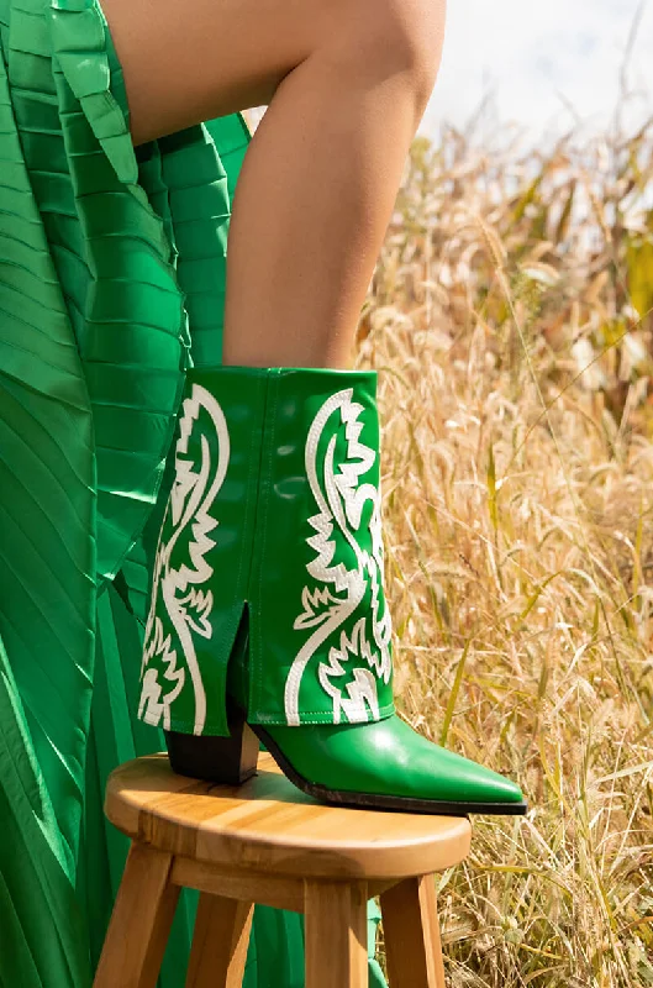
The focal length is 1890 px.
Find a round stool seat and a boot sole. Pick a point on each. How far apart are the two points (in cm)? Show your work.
Round stool seat: pixel (275, 826), depth ≈ 124.1 cm
Boot sole: pixel (382, 800), depth ≈ 128.4 cm
Difference in the image plane ≈ 7.2 cm
Depth difference = 128.4 − 124.1 = 4.3 cm
Total distance = √(difference in the image plane² + depth difference²) = √(7.2² + 4.3²) = 8.4 cm
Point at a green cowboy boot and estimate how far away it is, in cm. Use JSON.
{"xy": [286, 600], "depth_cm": 128.9}
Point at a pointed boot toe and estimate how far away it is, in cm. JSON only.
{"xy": [388, 770], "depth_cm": 128.3}
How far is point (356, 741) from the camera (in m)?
1.292
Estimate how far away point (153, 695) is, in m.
1.333
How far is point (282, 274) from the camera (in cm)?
129.7
